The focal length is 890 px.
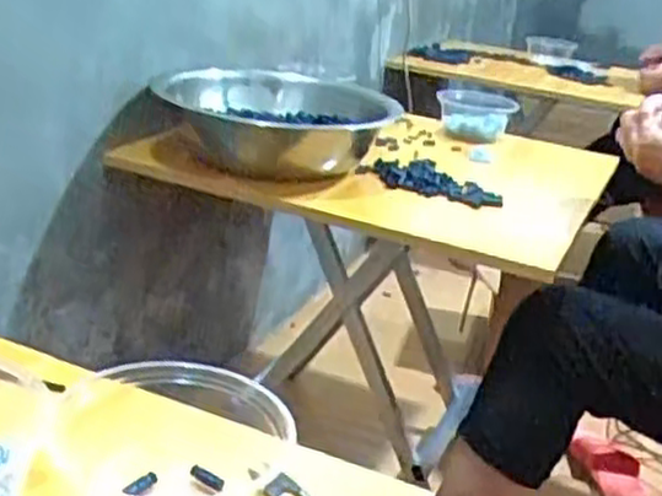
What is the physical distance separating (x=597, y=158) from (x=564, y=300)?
0.542 meters

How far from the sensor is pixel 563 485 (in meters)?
1.386

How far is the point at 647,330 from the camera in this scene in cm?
98.5

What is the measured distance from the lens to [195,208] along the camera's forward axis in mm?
1263

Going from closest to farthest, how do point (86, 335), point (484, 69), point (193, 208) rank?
point (86, 335) < point (193, 208) < point (484, 69)

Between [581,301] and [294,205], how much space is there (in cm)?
33.8

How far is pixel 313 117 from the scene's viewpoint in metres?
1.245

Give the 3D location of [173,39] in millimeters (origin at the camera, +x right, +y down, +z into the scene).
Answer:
(-209, -276, 1171)

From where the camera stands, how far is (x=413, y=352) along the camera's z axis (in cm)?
162.9

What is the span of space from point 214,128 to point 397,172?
0.874 feet

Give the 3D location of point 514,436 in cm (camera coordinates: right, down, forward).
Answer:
(20.6, 21.2, 100.3)

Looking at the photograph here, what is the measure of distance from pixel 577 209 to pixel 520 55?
1.055 metres

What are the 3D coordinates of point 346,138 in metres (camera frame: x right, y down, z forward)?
(0.019, -0.131, 1.059)

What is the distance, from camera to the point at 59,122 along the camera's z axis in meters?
1.039

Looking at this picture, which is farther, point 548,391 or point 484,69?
point 484,69

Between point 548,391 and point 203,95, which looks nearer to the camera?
point 548,391

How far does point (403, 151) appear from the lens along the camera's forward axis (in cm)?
129.3

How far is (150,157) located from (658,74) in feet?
4.068

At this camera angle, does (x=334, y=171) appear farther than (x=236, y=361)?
No

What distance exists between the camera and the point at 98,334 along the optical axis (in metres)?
1.138

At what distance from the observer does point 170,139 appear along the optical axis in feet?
3.493

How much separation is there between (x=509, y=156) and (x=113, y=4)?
0.641m

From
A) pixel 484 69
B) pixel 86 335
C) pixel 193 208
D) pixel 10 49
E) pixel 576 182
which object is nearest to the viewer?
pixel 10 49
